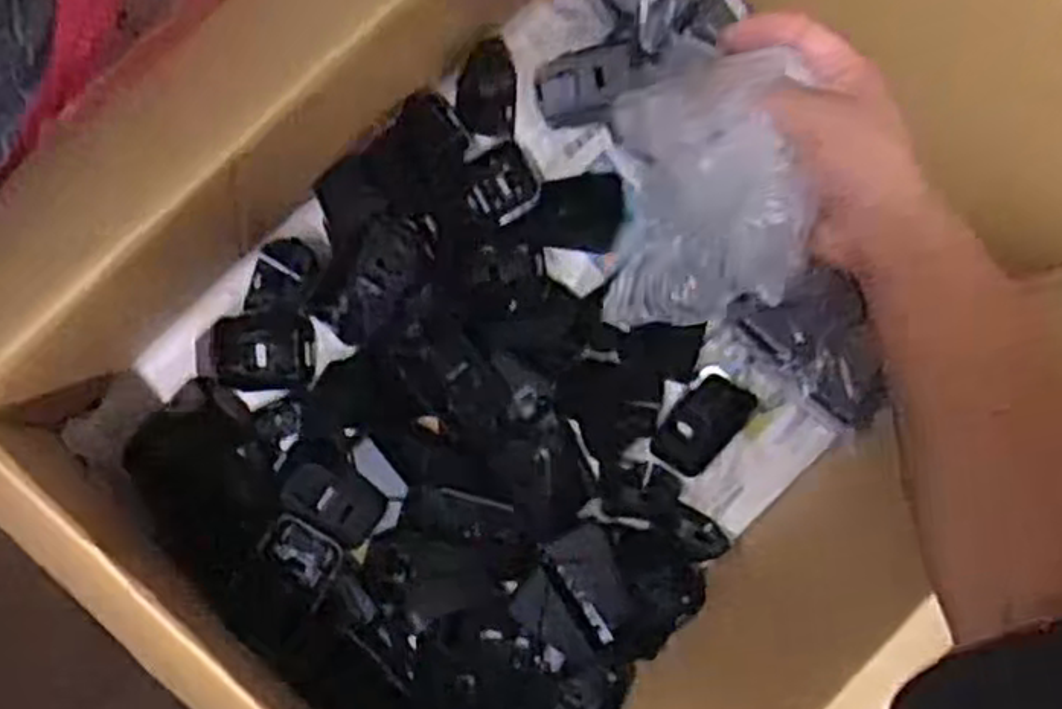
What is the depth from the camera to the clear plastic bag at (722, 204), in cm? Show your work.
Edge pixels: (708, 58), (708, 321)
Physical size across the line of sight ≈ 12.9 cm
Apparent size = 321 - 58 = 263 px
Focal length ≈ 1020 px
Depth = focal length × physical size / apparent size = 1020 × 12.9 / 263 = 50.0 cm
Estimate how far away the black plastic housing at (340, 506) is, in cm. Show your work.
Edge pixels: (285, 474), (376, 530)
Physical size across the line of sight ≈ 6.4 cm
Apparent size = √((376 - 285)² + (530 - 474)²) = 107 px
Depth = focal length × physical size / apparent size = 1020 × 6.4 / 107 = 61.0 cm
